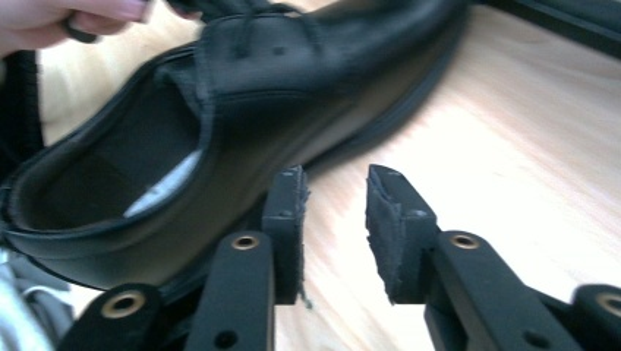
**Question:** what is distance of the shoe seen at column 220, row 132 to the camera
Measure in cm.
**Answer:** It's 11.7 cm away.

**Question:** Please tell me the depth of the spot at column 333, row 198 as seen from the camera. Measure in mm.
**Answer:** 193 mm or so.

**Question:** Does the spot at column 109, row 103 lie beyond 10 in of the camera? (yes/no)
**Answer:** No.

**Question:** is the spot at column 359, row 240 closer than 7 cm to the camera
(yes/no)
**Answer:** No.

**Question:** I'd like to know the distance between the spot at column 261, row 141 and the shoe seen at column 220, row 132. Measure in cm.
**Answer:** Best guess: 1.9 cm.

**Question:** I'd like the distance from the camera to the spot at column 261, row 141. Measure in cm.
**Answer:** Maybe 13.1 cm.

